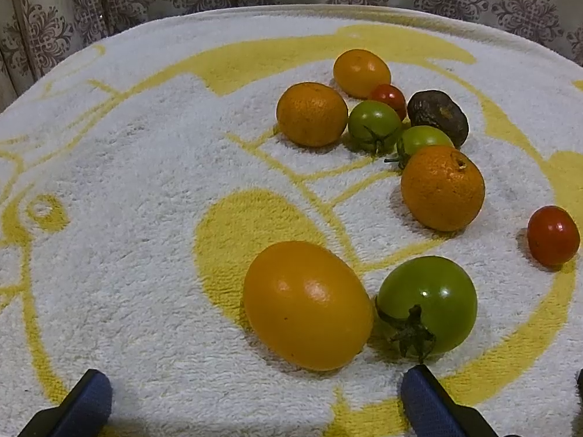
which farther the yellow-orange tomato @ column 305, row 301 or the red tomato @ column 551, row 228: The red tomato
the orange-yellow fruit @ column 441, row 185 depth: 12.8 centimetres
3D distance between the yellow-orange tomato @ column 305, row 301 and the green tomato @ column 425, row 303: 3.5 centimetres
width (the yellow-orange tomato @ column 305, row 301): 4.1 centimetres
